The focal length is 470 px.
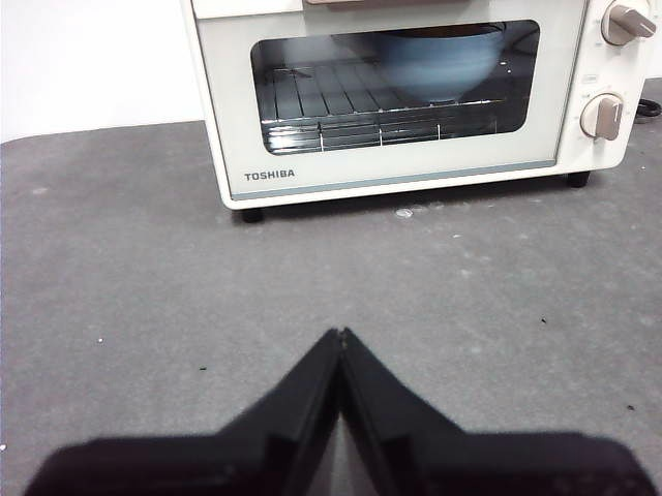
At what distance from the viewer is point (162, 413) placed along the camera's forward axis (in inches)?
10.01

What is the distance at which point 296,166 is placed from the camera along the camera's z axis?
15.30 inches

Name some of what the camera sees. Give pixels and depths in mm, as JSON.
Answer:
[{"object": "oven", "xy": [403, 154], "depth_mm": 397}]

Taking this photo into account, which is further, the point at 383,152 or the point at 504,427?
the point at 383,152

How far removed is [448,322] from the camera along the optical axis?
11.91 inches

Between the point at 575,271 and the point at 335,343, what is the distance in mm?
283

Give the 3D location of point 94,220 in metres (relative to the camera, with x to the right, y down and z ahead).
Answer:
(-0.230, -0.027, 0.446)

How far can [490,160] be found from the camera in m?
0.409

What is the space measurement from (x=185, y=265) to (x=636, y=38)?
0.392 metres

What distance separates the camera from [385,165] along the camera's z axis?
0.399 m

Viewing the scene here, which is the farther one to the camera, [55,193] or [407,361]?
[55,193]

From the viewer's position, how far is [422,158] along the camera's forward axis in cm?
40.1

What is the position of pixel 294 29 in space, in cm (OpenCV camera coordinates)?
(-3.1, -15.4, 33.1)

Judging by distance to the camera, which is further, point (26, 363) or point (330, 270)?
point (330, 270)

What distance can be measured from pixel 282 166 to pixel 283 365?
0.576 feet

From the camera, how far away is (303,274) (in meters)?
0.355

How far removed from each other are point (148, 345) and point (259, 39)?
0.725ft

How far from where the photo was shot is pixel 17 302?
345 mm
